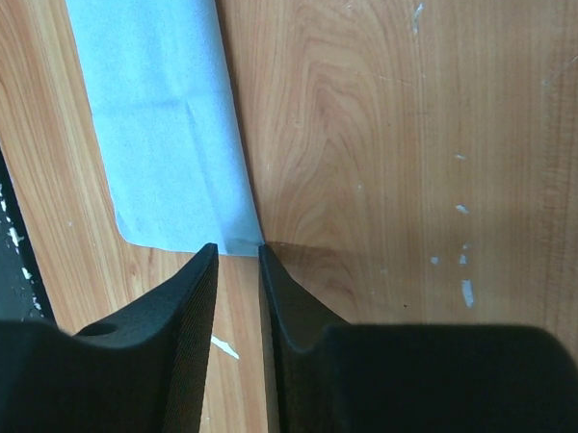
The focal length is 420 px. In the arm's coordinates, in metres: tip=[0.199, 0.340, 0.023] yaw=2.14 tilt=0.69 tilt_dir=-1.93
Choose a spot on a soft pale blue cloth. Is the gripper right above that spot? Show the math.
Soft pale blue cloth: pixel (142, 13)
Going straight down, the gripper lands at: (244, 248)
Gap right in the image ~ -0.039 m
Gap up in the image ~ 0.081 m
Image right, in the arm's axes = (cos(yaw), sin(yaw)) = (cos(2.14), sin(2.14)) = (-0.539, 0.842)
Image up, in the arm's axes = (-sin(yaw), cos(yaw)) = (-0.842, -0.539)
Move = gap right * image right + gap up * image up = -0.039 * (-0.539, 0.842) + 0.081 * (-0.842, -0.539) = (-0.047, -0.076) m
Target = tip + move = (0.199, 0.340) + (-0.047, -0.076) = (0.152, 0.264) m
Length of the move = sqrt((-0.047)**2 + (-0.076)**2) = 0.089 m
Lined up (within 0.02 m)? 0.089 >= 0.02, so no
